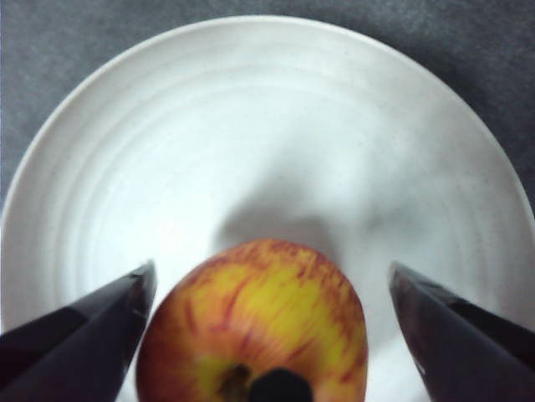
How much higher or lower than the tool line is the plate at pixel (x=267, y=151), as seen by the wrist camera, in m?
=> 0.034 up
With 0.03 m more along my pointing direction, would I still be short of the plate at pixel (x=267, y=151)?
=> yes
L/R offset to the apple at pixel (x=258, y=327) from the tips, in m?
=> 0.004 left
